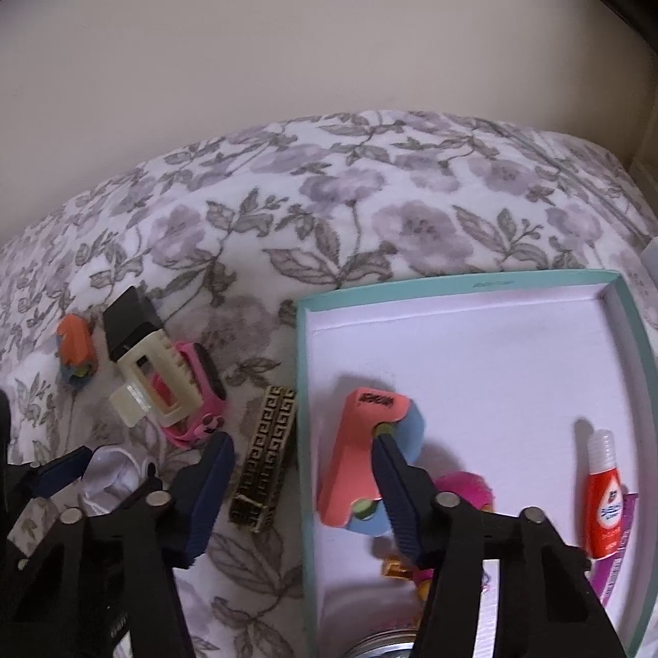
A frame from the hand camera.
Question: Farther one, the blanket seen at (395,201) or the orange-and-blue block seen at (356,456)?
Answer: the blanket

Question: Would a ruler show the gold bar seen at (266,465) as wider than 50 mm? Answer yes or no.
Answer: no

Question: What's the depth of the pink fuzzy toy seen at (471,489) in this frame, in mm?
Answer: 109 mm

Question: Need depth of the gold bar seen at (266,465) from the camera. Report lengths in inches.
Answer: 6.1 in

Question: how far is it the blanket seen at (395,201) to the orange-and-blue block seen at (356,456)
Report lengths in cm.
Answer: 19.0 cm

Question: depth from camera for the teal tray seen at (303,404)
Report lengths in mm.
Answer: 149 mm

